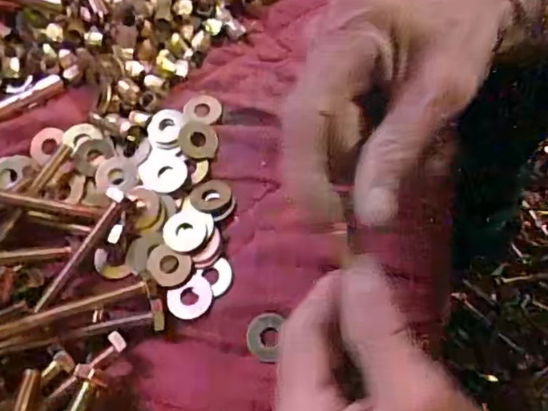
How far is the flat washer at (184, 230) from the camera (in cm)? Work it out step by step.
Endpoints: (162, 230), (212, 230)
Real size ≈ 2.9 cm
Size in pixels = 212 − 162 = 50 px
Focal length ≈ 550 px
Depth = focal length × real size / size in pixels = 550 × 2.9 / 50 = 31.9 cm
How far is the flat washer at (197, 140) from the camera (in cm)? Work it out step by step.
Endpoints: (177, 140), (218, 140)
Real size ≈ 2.5 cm
Size in pixels = 218 − 177 = 41 px
Depth = focal length × real size / size in pixels = 550 × 2.5 / 41 = 33.5 cm
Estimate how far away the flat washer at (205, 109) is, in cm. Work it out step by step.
Endpoints: (182, 109), (222, 109)
Real size ≈ 2.6 cm
Size in pixels = 222 − 182 = 40 px
Depth = focal length × real size / size in pixels = 550 × 2.6 / 40 = 35.8 cm
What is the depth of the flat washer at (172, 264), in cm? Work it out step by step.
Endpoints: (147, 258), (189, 278)
Real size ≈ 2.6 cm
Size in pixels = √((189 − 147)² + (278 − 258)²) = 47 px
Depth = focal length × real size / size in pixels = 550 × 2.6 / 47 = 30.4 cm
